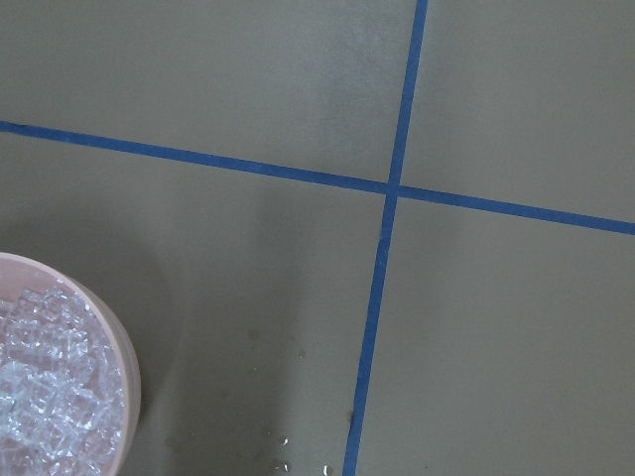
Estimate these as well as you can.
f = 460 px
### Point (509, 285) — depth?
Depth: 38.8 centimetres.

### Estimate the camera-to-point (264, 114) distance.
Its depth is about 40.8 centimetres.

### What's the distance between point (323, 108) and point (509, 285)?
22.1 centimetres or so.

